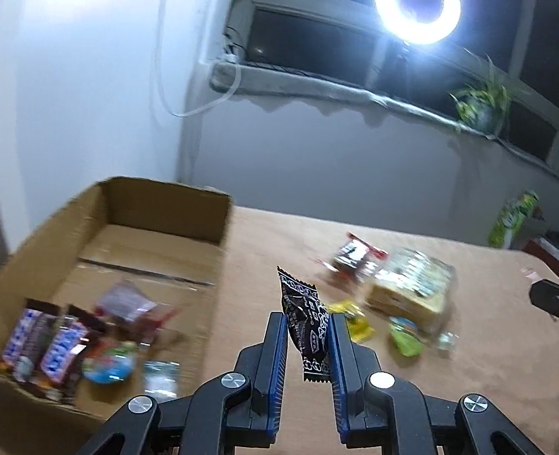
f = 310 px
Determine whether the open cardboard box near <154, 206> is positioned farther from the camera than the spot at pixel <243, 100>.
nope

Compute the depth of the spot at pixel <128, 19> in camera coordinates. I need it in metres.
0.292 metres

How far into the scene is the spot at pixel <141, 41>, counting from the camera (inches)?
14.0 inches

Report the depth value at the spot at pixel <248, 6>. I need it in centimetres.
120.5 centimetres

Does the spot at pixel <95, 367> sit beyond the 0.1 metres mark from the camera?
yep

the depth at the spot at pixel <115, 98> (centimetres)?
33.9 centimetres

